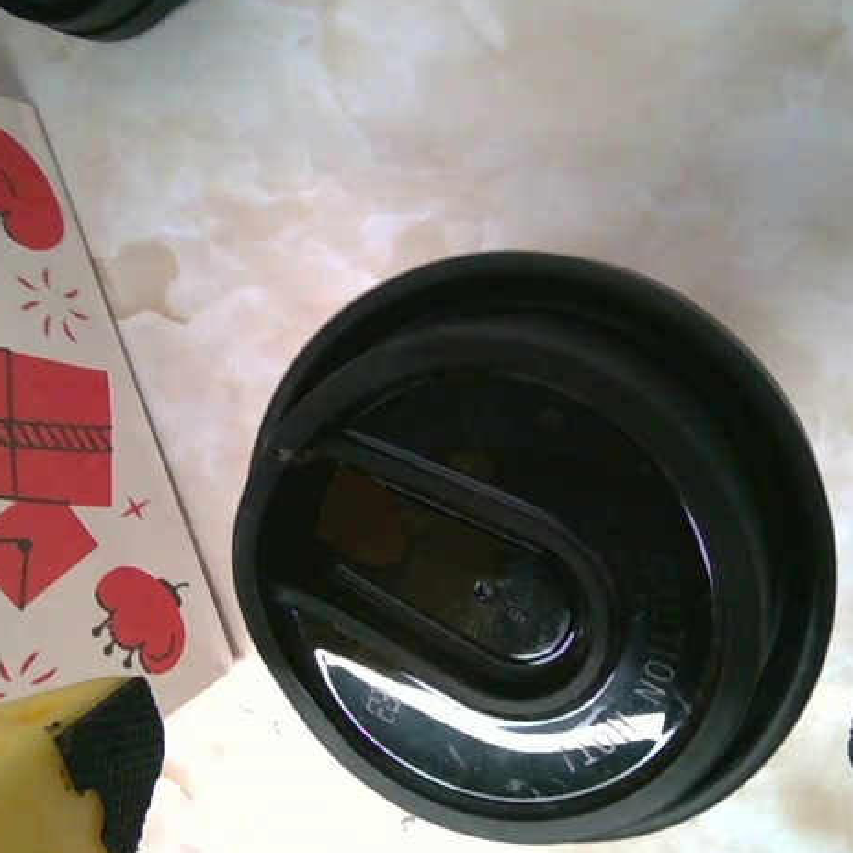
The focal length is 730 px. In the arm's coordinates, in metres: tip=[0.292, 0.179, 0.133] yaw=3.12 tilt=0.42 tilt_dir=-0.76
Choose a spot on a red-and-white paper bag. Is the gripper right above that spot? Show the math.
Red-and-white paper bag: at (8, 414)
Spot straight below the gripper: (549, 643)
Error right in the picture ≈ -0.177 m
Error up in the picture ≈ 0.022 m
Picture right, in the arm's axes = (cos(yaw), sin(yaw)) = (cos(3.12), sin(3.12)) = (-1.000, 0.022)
Picture up, in the arm's axes = (-sin(yaw), cos(yaw)) = (-0.022, -1.000)
Move = error right * picture right + error up * picture up = -0.177 * (-1.000, 0.022) + 0.022 * (-0.022, -1.000) = (0.177, -0.026) m
Target = tip + move = (0.292, 0.179) + (0.177, -0.026) = (0.469, 0.153) m
Distance to move = sqrt(0.177^2 + (-0.026)^2) = 0.179 m
Lined up (within 0.02 m)? 0.179 >= 0.02, so no
